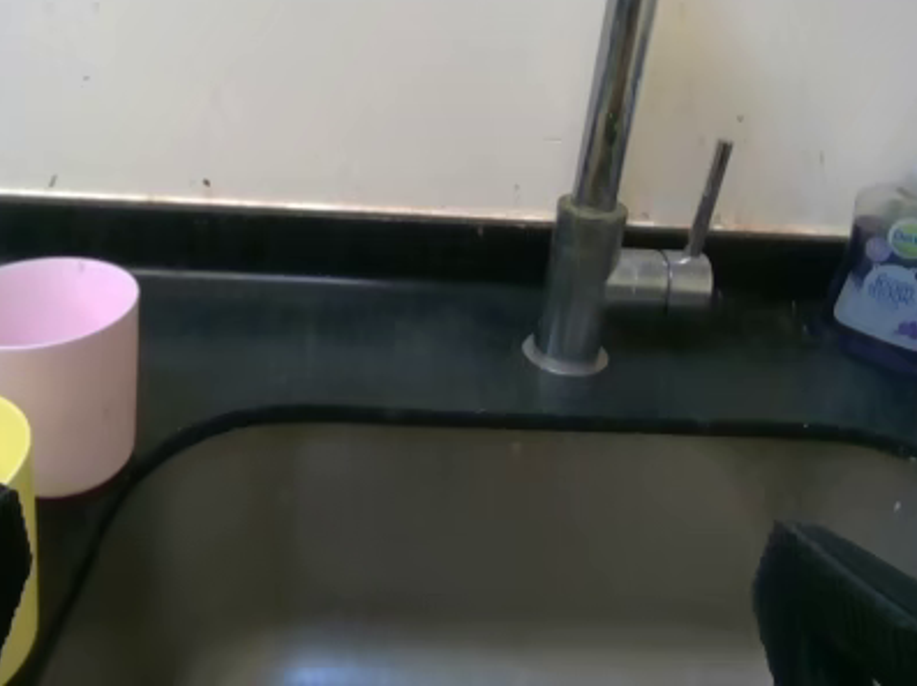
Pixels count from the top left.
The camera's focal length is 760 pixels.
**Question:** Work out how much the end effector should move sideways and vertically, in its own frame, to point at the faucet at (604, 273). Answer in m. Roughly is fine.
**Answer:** right by 0.11; down by 0.11

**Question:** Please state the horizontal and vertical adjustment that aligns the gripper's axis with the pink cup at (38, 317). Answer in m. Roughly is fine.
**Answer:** left by 0.16; down by 0.10

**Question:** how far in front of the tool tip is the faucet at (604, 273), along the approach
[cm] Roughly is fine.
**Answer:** 29

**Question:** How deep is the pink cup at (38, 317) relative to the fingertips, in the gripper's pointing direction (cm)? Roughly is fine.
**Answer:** 22

